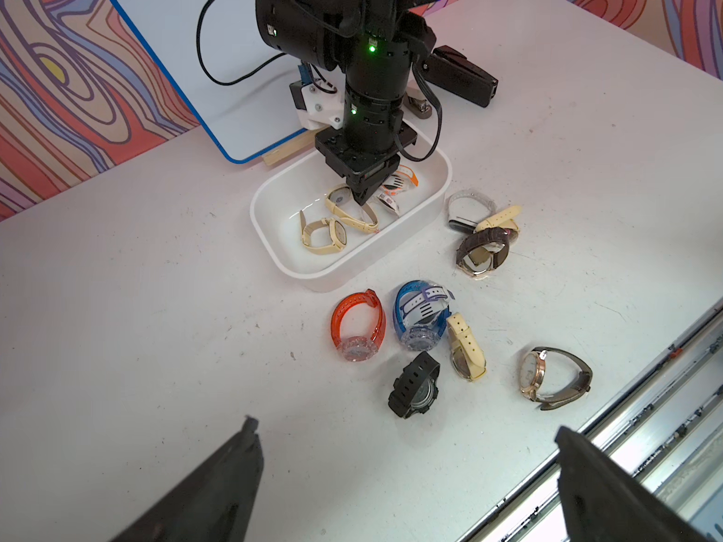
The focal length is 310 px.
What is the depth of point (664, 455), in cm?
29.4
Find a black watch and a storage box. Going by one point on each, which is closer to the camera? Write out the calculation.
Black watch: at (415, 385), depth ~ 28.4 cm
Storage box: at (342, 278), depth ~ 38.4 cm
Depths: 28.4 < 38.4
Closer to the camera: black watch
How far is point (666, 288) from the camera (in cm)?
36.6
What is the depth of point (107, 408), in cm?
35.8
